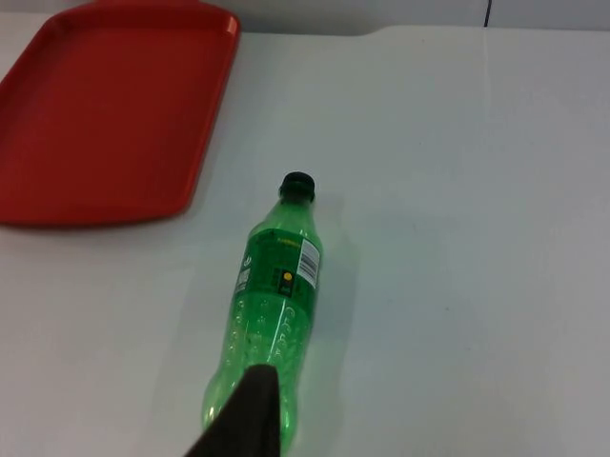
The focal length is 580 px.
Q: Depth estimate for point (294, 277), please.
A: 41.5 cm.
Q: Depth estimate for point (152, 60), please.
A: 70.2 cm.
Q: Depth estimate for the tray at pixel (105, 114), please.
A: 63.8 cm.
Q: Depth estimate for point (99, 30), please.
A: 75.2 cm.
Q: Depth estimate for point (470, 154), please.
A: 57.0 cm.
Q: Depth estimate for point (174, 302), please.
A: 47.6 cm.
